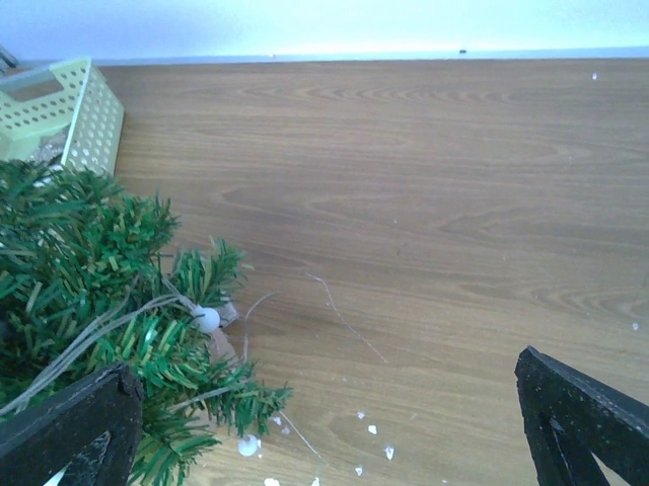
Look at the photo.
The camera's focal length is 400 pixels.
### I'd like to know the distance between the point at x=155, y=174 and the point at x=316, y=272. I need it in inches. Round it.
Approximately 10 in.

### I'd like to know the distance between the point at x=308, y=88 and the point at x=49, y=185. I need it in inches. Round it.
Approximately 15 in.

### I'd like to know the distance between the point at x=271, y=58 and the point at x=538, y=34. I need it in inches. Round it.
Approximately 14 in.

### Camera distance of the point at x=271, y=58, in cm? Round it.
Approximately 58 cm.

